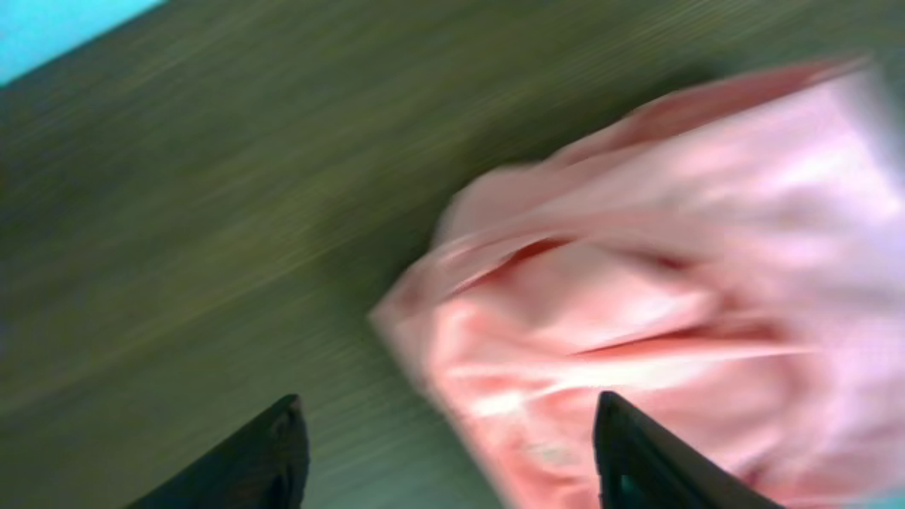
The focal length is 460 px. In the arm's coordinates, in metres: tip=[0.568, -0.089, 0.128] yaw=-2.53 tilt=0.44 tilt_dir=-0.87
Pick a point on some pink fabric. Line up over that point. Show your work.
Pink fabric: at (624, 301)
Spot straight below the gripper: (458, 350)
Offset right in the image ≈ 0.052 m
Offset up in the image ≈ 0.018 m
Image right, in the arm's axes = (cos(yaw), sin(yaw)) = (cos(-2.53), sin(-2.53)) = (-0.819, -0.574)
Image up, in the arm's axes = (-sin(yaw), cos(yaw)) = (0.574, -0.819)
Move = offset right × image right + offset up × image up = 0.052 × (-0.819, -0.574) + 0.018 × (0.574, -0.819) = (-0.032, -0.045) m
New position = tip + move = (0.568, -0.089) + (-0.032, -0.045) = (0.536, -0.134) m
Distance to move = √((-0.032)² + (-0.045)²) = 0.055 m
Lined up before the move (within 0.02 m)? 0.055 ≥ 0.02, so no
